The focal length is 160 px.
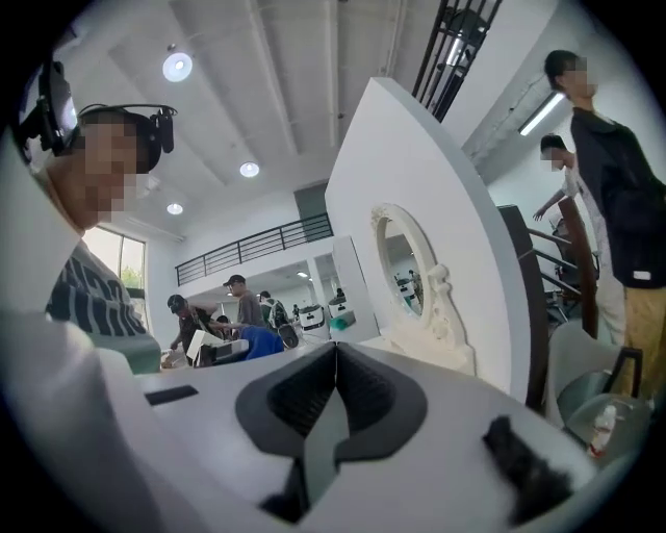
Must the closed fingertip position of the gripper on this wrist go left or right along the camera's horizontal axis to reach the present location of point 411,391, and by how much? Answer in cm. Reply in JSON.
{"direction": "right", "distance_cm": 4.0}

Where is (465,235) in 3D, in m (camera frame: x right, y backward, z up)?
(0.388, -0.389, 0.090)

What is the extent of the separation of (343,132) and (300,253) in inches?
168.61

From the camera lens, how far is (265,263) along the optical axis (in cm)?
435.1

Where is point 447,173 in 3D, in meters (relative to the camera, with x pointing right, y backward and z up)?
(0.338, -0.375, 0.280)

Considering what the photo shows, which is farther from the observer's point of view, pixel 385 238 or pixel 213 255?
pixel 213 255

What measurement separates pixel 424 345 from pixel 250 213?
562.0 cm

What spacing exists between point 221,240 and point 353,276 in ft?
15.862

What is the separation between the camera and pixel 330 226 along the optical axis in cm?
468.2

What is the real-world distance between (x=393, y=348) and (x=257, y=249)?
4.659 meters

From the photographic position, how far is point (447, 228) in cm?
45.5

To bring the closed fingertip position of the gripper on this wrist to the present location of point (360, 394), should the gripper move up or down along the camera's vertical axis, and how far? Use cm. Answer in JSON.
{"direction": "down", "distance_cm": 2.4}

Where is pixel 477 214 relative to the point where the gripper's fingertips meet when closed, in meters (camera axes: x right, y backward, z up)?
(0.386, -0.221, 0.190)

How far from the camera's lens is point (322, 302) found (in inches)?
162.35

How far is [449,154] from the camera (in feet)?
1.172

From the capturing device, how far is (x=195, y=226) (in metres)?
4.573

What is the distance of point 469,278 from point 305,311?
3.341 meters

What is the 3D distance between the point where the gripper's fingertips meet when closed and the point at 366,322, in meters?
2.007

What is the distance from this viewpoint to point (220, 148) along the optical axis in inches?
133.01

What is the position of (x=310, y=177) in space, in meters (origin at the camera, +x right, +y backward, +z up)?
(-0.878, -4.929, 3.032)

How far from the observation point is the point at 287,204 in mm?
4804

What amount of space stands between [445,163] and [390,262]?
2.436ft

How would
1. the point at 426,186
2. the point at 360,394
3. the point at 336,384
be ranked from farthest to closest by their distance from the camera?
the point at 426,186, the point at 336,384, the point at 360,394

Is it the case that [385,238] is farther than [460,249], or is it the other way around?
[385,238]

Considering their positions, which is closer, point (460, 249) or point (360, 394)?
point (360, 394)

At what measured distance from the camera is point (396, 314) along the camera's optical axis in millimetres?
1013

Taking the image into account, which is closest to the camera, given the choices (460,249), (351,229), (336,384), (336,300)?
(336,384)
